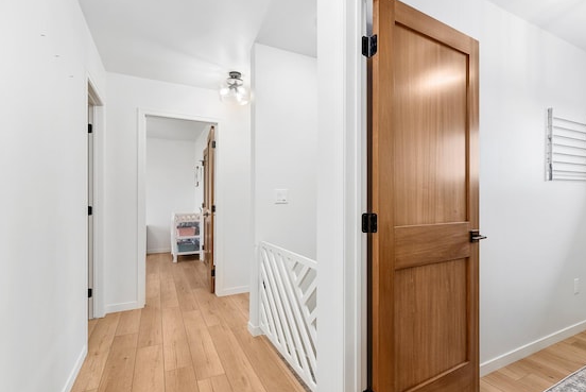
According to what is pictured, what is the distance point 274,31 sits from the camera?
241 cm

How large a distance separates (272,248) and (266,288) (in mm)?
357

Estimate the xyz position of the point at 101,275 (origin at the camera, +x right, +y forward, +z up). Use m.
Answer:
(-1.91, 2.97, -0.80)

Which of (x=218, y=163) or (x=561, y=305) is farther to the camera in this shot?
(x=218, y=163)

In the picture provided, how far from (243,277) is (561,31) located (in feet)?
12.6

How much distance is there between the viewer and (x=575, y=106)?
8.22 feet

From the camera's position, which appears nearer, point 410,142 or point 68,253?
point 410,142

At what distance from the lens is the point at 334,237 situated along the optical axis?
4.36ft

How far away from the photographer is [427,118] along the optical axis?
4.81 ft

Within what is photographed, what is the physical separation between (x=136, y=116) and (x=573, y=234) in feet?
14.4

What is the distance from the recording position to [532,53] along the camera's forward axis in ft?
7.22

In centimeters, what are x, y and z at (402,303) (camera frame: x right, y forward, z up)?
(53, 135, -51)

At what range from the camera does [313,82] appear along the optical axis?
282 centimetres

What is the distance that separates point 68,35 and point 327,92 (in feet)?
5.59

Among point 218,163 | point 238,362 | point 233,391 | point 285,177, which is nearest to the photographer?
point 233,391

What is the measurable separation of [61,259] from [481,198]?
260 cm

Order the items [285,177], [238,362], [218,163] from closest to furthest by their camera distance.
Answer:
[238,362] → [285,177] → [218,163]

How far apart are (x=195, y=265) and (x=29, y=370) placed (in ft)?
13.3

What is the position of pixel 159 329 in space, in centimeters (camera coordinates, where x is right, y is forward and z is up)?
(-120, 265, -122)

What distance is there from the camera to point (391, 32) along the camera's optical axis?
1325 millimetres

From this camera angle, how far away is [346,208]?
128 cm

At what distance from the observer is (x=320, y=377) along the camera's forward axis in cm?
143

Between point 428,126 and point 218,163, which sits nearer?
point 428,126
